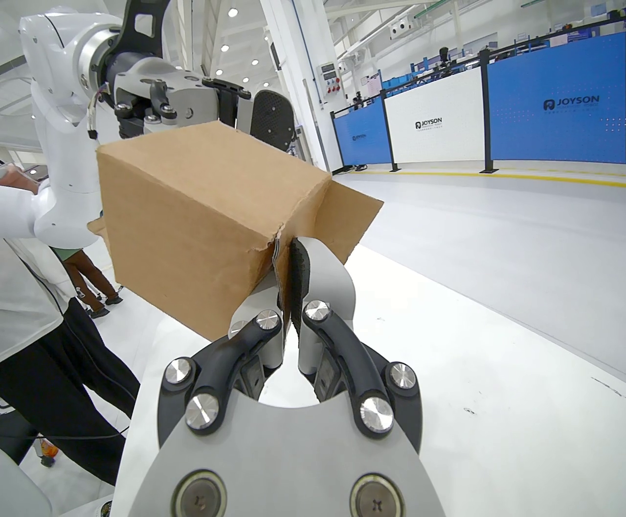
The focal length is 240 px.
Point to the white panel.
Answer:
[430,143]

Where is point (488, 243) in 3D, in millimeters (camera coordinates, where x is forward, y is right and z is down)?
(1572, 1372, -88)

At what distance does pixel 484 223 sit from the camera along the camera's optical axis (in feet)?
5.820

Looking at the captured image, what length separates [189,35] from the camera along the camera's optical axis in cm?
413.9

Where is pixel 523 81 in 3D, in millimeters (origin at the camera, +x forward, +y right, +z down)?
(1897, 2147, -1631)

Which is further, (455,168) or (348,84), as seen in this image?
(348,84)

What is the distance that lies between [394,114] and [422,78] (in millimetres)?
548

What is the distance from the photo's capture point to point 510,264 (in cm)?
133.6

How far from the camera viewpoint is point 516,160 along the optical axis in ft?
7.449

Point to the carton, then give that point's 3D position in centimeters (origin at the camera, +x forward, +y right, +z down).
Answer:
(195,215), at (9.2, -3.9, -1.5)

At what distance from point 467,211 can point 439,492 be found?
2367 mm

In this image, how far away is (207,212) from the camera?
0.294 ft

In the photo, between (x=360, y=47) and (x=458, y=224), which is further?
(x=360, y=47)

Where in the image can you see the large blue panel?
(557, 128)

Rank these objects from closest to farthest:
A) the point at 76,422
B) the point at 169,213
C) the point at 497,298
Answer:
the point at 169,213
the point at 76,422
the point at 497,298

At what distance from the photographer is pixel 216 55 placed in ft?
15.796

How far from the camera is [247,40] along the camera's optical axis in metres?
4.732

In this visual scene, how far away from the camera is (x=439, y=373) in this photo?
0.292 meters

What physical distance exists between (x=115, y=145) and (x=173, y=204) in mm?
35

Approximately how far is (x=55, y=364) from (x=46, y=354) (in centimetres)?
4.2
